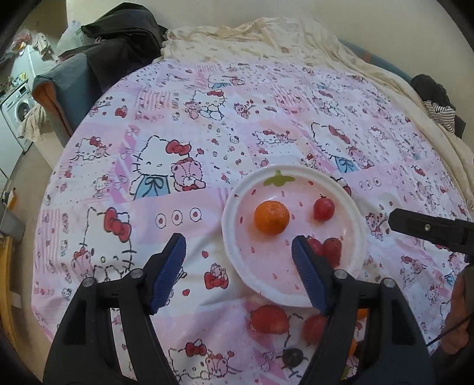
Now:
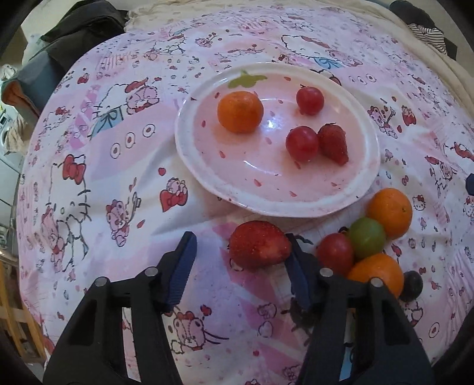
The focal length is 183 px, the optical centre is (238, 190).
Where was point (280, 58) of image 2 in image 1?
[308, 157]
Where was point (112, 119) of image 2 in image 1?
[158, 188]
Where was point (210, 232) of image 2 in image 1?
[239, 306]
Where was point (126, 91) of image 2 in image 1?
[167, 150]
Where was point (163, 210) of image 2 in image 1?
[207, 288]
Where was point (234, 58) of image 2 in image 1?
[269, 147]
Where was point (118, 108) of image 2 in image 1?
[165, 178]
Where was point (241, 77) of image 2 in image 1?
[275, 176]
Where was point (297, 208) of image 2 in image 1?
[299, 300]
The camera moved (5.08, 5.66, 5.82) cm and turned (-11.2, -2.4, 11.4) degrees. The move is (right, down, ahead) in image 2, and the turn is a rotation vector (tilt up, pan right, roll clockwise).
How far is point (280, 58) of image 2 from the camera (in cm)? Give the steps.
Same point in image 1: (308, 157)
Lens distortion: too large to triangulate
Depth ≈ 20.8 cm
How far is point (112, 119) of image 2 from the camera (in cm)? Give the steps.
Same point in image 1: (158, 188)
Lens distortion: too large to triangulate
Depth ≈ 16.8 cm
